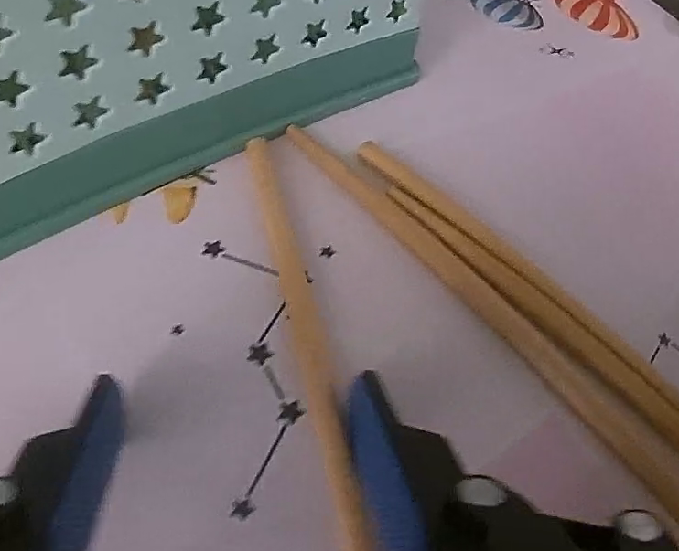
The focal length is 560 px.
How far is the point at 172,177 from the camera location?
16.6cm

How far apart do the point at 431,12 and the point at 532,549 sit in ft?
0.811

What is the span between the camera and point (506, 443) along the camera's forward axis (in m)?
0.132

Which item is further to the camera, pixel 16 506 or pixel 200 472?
pixel 200 472

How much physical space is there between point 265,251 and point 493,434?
79 millimetres

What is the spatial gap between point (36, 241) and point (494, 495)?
0.452ft

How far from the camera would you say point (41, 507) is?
70 mm

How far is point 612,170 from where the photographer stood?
200 millimetres

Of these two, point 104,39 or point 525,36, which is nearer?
point 104,39

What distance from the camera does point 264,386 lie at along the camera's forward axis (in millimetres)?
133

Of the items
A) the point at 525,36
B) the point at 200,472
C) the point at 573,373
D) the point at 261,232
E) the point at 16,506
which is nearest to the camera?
the point at 16,506

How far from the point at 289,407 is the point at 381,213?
6.6 centimetres

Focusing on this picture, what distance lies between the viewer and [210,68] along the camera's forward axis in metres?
0.149

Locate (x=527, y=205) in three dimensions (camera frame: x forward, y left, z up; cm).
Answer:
(18.2, -6.4, 2.3)

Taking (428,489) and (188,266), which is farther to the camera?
(188,266)

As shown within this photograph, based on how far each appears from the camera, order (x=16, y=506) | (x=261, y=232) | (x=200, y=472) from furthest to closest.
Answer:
(x=261, y=232), (x=200, y=472), (x=16, y=506)

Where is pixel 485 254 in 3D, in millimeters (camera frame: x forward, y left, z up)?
(161, -43, 6)

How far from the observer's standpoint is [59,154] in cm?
13.5

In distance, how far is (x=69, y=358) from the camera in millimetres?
129

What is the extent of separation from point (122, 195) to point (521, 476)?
136 mm

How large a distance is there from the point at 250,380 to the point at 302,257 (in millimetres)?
40

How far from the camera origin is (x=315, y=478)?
122 mm

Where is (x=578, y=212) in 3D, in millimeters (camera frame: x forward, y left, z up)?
(184, -85, 21)
